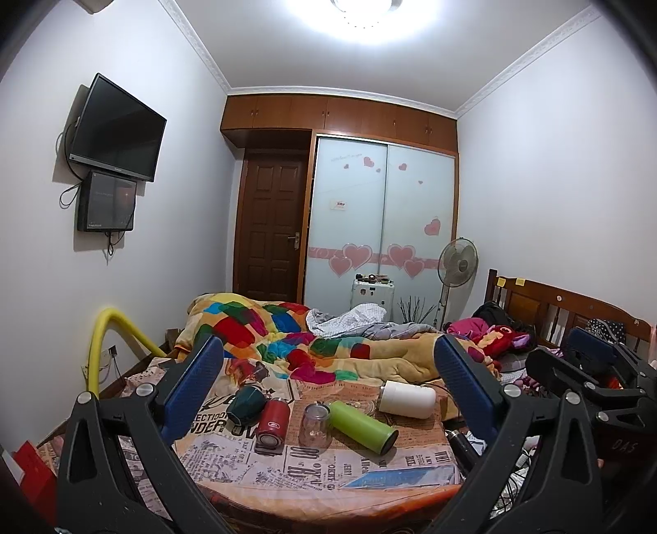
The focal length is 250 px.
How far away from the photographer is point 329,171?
2.35 metres

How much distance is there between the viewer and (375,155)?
232.4 cm

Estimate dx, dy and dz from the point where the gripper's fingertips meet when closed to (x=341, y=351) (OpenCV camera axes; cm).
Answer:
(5.1, 32.8, 89.5)

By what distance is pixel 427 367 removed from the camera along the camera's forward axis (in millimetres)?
860

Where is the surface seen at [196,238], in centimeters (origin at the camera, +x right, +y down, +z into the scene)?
(-125.0, -25.9, 215.3)

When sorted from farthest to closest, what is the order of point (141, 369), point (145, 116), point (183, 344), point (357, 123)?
point (357, 123), point (141, 369), point (145, 116), point (183, 344)

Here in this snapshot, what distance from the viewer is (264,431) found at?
15.81 inches

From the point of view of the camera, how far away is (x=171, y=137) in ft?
4.67

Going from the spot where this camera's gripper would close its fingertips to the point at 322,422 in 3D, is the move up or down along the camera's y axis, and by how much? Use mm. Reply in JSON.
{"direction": "down", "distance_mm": 272}

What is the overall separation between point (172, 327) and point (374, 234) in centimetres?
202.2

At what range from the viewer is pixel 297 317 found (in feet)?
4.33

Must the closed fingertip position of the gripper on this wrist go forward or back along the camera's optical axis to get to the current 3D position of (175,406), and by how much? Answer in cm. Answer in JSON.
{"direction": "back", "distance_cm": 6.5}

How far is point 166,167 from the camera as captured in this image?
1464 mm

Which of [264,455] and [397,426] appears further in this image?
[397,426]

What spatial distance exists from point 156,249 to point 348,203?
1.75m

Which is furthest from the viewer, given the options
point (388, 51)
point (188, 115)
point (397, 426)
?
point (188, 115)

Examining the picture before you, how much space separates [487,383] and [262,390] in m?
0.74

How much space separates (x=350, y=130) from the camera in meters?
2.26

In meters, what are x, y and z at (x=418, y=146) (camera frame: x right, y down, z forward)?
(0.918, -1.228, 2.279)

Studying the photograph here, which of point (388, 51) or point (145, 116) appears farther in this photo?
point (388, 51)

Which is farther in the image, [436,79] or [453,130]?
[453,130]

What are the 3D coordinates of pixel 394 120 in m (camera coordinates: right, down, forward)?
(0.683, -1.505, 2.247)

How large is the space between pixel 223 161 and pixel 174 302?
65.33 inches

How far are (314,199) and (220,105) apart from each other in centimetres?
146.8

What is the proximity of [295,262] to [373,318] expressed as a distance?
6.393 feet

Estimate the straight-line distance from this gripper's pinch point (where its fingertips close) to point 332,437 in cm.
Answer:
47.3

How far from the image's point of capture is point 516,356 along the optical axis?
1.00 meters
